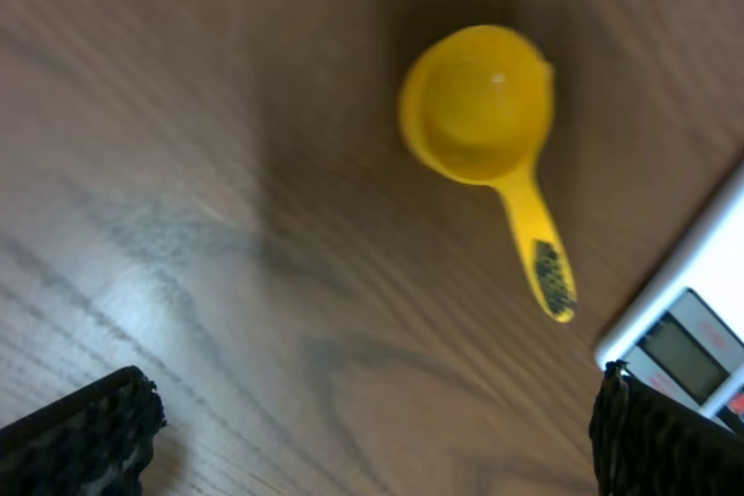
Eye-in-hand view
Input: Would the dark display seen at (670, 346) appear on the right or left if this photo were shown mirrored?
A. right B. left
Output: B
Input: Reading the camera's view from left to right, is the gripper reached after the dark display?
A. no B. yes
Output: A
